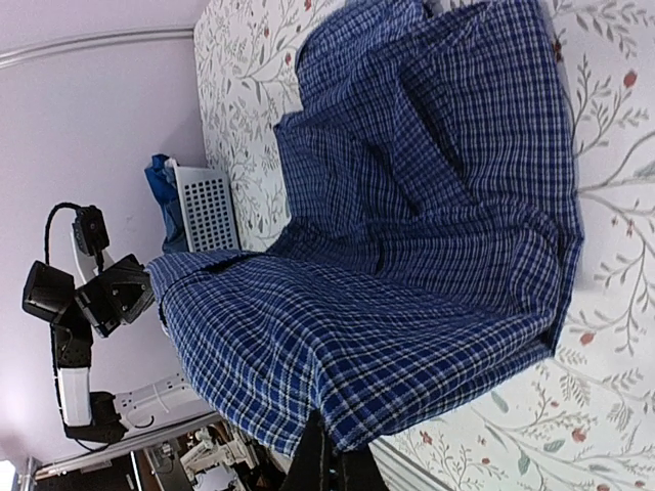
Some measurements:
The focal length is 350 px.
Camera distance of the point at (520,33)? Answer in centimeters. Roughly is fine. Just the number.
16

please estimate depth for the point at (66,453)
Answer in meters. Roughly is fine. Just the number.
0.65

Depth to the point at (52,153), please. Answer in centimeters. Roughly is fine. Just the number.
59

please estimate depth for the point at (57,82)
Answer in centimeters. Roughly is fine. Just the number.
57

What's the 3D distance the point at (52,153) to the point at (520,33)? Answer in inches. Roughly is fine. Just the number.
34

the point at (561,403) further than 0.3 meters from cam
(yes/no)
No.

